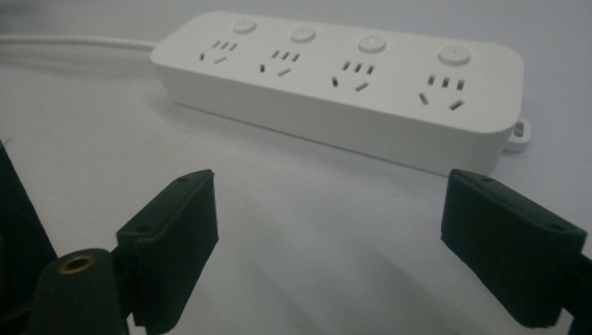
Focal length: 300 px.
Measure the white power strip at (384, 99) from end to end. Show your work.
Real size ≈ 18.5 cm
Opposite edges: (159, 72), (518, 115)
Apparent size = √((518 - 159)² + (115 - 72)²) = 362 px
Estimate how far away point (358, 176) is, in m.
0.149
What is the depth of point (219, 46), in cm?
18.1
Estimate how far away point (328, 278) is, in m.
0.121
